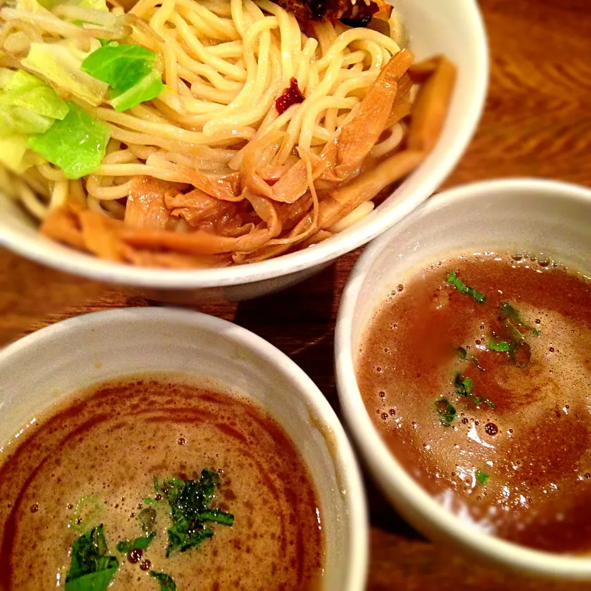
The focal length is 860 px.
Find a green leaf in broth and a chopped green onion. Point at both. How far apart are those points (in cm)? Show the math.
Green leaf in broth: at (135, 543), depth ~ 27.7 cm
Chopped green onion: at (465, 288), depth ~ 30.4 cm
Gap in the image plane ~ 13.9 cm
Depth gap = 30.4 - 27.7 = 2.7 cm
Distance = sqrt(gap in the image plane**2 + depth gap**2) = sqrt(13.9**2 + 2.7**2) = 14.2 cm
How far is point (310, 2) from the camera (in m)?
0.30
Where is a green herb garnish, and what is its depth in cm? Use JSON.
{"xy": [192, 510], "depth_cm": 28.2}
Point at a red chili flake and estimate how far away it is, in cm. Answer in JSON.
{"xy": [289, 97], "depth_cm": 29.7}
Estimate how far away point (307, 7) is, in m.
0.30
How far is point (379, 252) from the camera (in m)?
0.28
